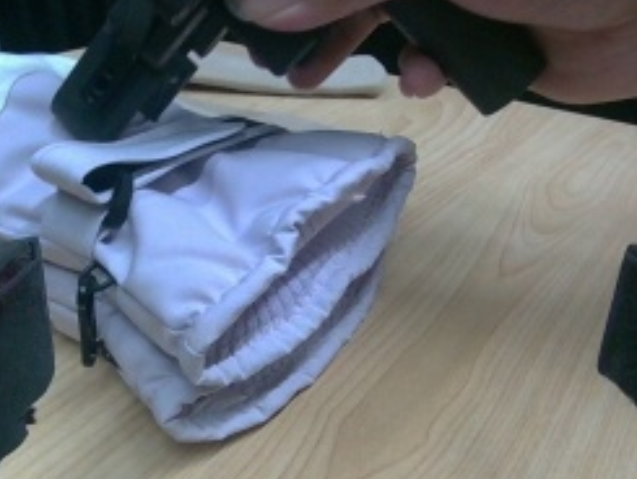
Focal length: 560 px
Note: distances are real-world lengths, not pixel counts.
- Euclidean the point at <453, 383>–the point at <635, 6>: 12 cm
- the point at <256, 272> camera range: 15 cm
- estimated 3D distance, the point at <42, 376> to the point at <627, 443>: 16 cm
- the point at <627, 443> camera depth: 17 cm
- greater camera distance (the point at <539, 204>, the point at <42, 376>): The point at <539, 204>
- dist the point at <126, 165> to the point at <256, 272>: 5 cm
- greater camera distance (the point at <453, 383>, the point at <126, 165>): The point at <453, 383>
- measured depth of the point at <635, 6>: 14 cm
